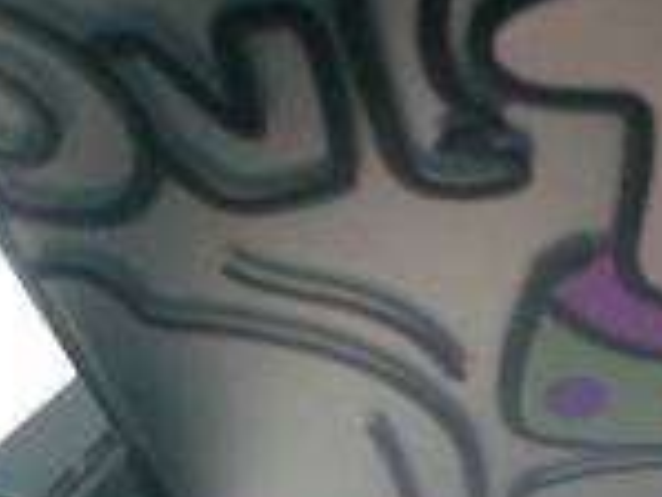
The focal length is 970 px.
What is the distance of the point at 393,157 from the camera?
0.045 meters

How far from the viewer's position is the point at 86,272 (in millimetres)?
56

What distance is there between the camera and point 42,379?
172 millimetres

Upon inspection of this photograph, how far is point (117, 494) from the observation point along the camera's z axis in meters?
0.074

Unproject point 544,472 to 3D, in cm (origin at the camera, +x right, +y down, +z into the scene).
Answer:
(1.4, 1.5, 6.2)

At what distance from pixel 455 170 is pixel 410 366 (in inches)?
0.62

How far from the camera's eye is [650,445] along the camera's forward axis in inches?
2.29

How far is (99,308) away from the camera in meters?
0.058

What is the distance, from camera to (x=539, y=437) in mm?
60

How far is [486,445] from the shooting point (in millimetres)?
61

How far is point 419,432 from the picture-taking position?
0.061 metres

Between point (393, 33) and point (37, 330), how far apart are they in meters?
0.149

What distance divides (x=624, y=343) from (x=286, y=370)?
0.79 inches

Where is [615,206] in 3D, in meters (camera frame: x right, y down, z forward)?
(0.014, -0.002, 0.045)

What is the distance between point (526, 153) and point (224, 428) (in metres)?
0.031

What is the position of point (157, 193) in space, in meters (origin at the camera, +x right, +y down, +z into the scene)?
(-0.008, -0.003, 0.050)

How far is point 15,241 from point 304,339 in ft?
0.052
